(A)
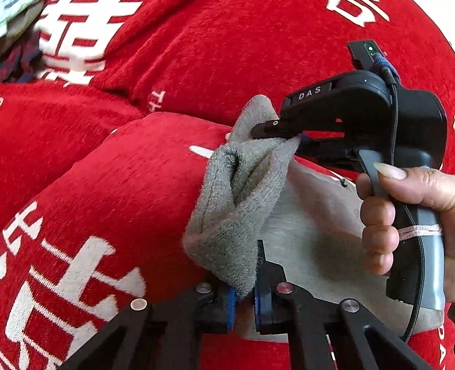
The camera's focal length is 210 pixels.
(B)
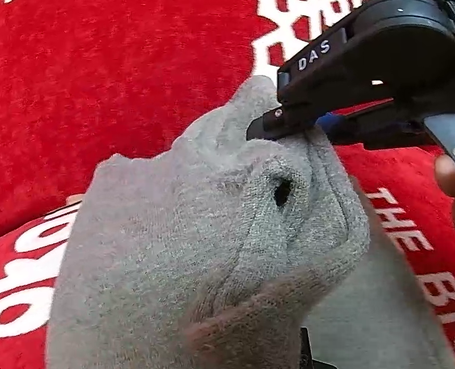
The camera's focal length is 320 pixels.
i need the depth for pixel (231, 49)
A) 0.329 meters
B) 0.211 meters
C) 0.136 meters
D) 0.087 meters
A) 0.329 meters
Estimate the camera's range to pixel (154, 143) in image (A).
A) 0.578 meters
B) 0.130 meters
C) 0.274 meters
C) 0.274 meters
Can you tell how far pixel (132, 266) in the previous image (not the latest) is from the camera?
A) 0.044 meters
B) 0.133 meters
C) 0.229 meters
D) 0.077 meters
B) 0.133 meters
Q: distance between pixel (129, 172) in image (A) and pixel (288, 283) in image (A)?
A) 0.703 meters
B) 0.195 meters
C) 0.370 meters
B) 0.195 meters
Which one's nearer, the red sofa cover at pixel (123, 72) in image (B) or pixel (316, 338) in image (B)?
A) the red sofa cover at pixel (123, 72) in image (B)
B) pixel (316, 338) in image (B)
B) pixel (316, 338) in image (B)
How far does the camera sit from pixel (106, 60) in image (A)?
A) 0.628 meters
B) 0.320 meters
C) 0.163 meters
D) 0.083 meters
B) 0.320 meters
